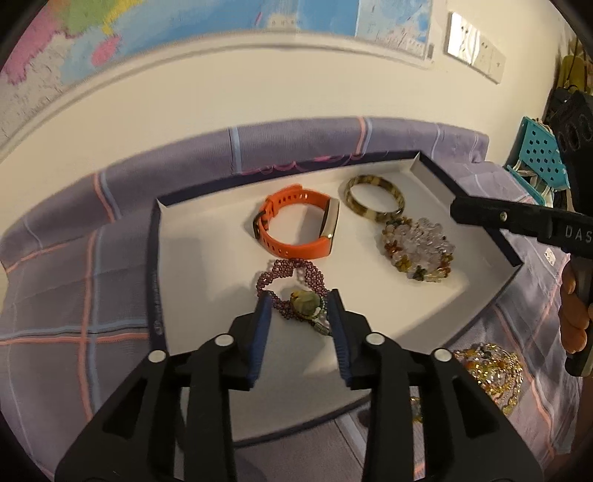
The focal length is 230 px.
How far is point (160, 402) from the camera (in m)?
0.046
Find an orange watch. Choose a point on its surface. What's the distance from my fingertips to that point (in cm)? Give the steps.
Where the fingertips would meet: pixel (298, 298), depth ≈ 13.1 cm
Orange watch: pixel (293, 194), depth ≈ 19.3 cm
Ahead = object depth − fingertip depth = 19.3 − 13.1 = 6.2 cm
Right of the fingertips ≈ -0.4 cm
Down from the fingertips ≈ -7.3 cm
Total distance = √(ahead² + right² + down²) = √(6.2² + (-0.4)² + (-7.3)²) = 9.6 cm
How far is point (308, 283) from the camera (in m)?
0.153
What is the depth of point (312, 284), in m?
0.152
